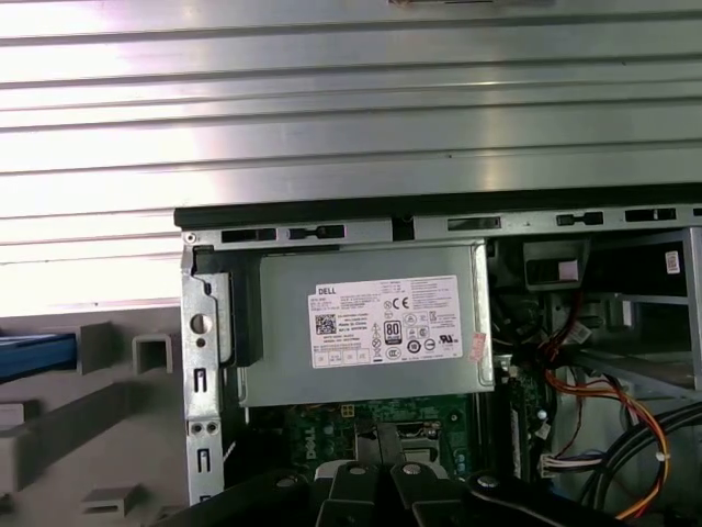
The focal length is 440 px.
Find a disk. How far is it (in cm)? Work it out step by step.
Location: (33, 354)
Endpoints: (37, 335), (39, 372)
Size in the image = √((39 − 37)² + (372 − 335)²) = 37 px
Real size ≈ 2.6 cm
Depth = focal length × real size / size in the image = 440 × 2.6 / 37 = 30.9 cm
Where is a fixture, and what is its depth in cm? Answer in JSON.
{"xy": [111, 417], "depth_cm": 34.1}
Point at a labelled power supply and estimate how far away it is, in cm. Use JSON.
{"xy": [373, 331], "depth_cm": 22.2}
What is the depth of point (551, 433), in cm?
35.5
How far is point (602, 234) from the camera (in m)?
0.225
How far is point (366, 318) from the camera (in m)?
0.222
